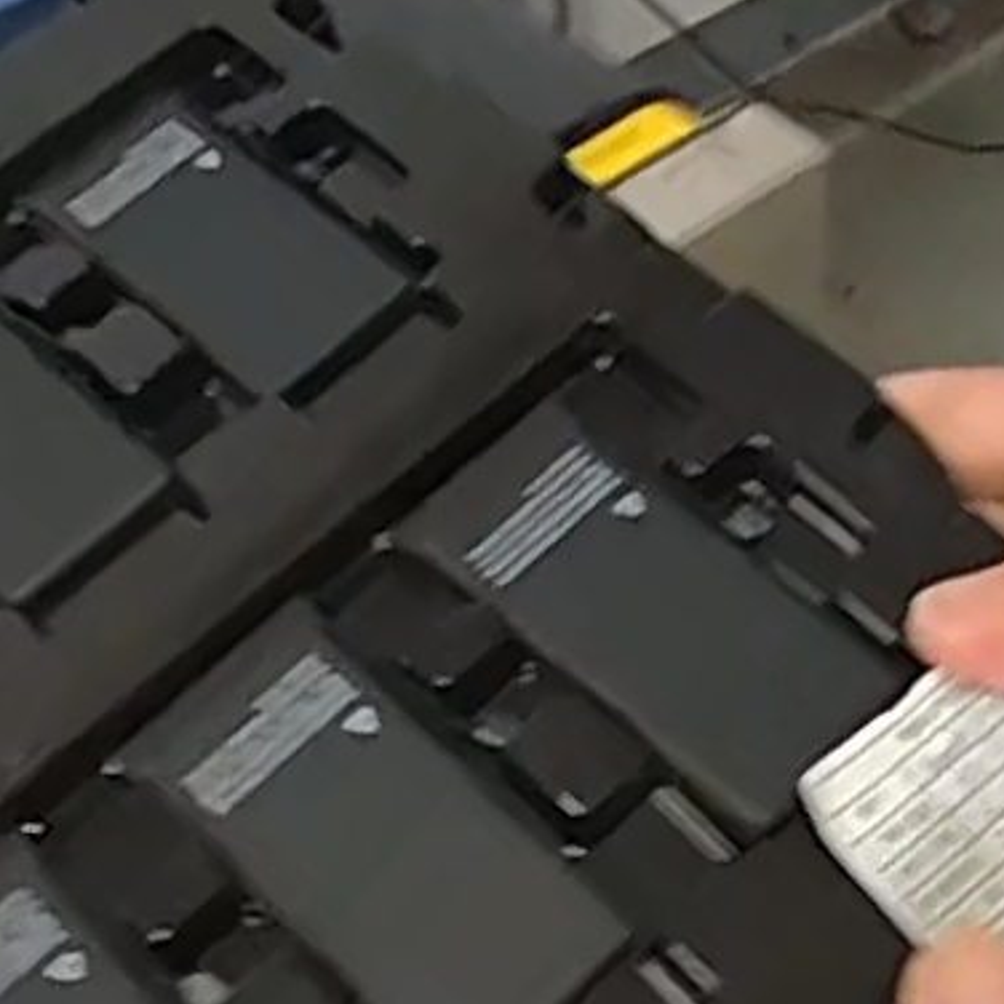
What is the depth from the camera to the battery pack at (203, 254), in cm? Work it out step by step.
Edges: (105, 151), (348, 359)
Physical size parallel to the image plane ≈ 5.9 cm
Size in the image = √((348 − 105)² + (359 − 151)²) = 320 px
Focal length ≈ 1690 px
Depth = focal length × physical size ÷ size in the image = 1690 × 5.9 ÷ 320 = 31.2 cm
